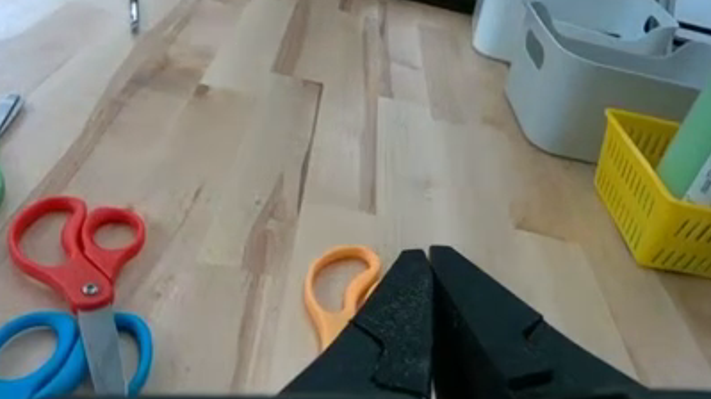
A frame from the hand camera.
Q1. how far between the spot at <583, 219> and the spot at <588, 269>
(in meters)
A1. 0.052 m.

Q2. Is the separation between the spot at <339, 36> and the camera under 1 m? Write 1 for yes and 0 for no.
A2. 1

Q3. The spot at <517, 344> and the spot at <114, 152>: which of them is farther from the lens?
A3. The spot at <114, 152>.

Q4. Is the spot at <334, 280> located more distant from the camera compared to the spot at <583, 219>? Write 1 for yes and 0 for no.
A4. 0

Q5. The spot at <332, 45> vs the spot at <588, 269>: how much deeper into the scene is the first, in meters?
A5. 0.192 m.

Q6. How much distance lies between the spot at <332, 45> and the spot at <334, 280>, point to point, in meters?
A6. 0.306 m.

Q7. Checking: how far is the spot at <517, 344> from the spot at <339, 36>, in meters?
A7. 0.512 m.

